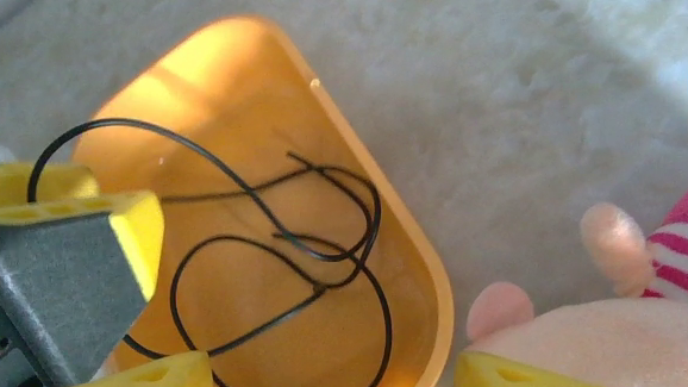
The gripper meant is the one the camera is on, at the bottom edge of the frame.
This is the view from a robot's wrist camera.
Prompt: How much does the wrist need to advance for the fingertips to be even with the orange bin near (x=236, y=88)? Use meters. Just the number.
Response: 0.265

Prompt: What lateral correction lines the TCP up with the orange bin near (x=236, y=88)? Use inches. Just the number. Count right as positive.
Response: -2.6

